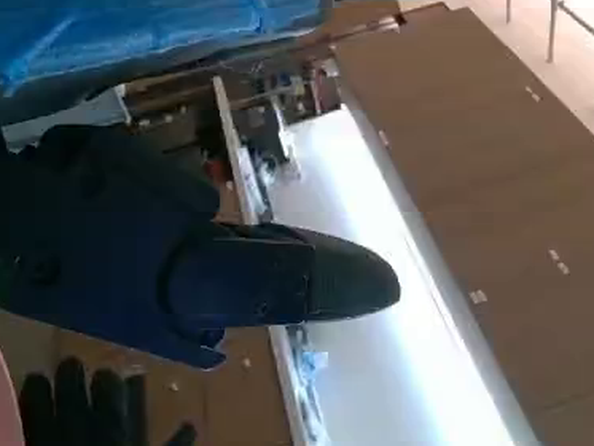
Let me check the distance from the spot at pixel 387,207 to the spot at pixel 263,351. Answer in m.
0.979
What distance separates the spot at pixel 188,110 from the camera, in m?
3.493
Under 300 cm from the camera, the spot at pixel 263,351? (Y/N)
Y
